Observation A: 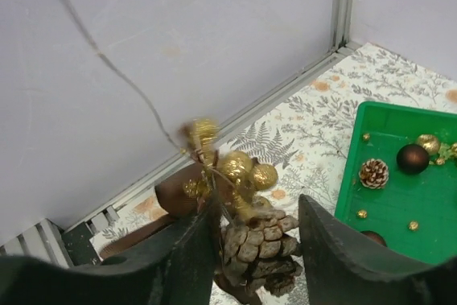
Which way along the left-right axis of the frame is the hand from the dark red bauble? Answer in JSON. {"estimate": "left"}
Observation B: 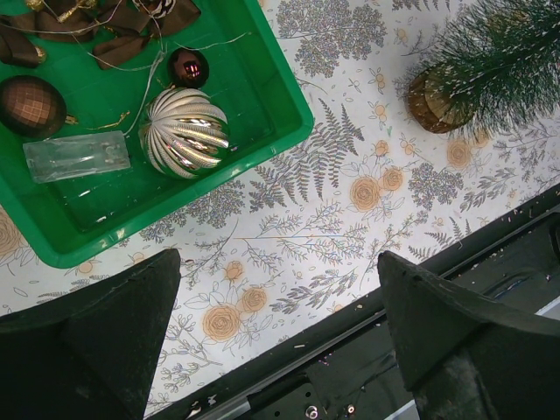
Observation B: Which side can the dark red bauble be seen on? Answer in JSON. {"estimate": "left"}
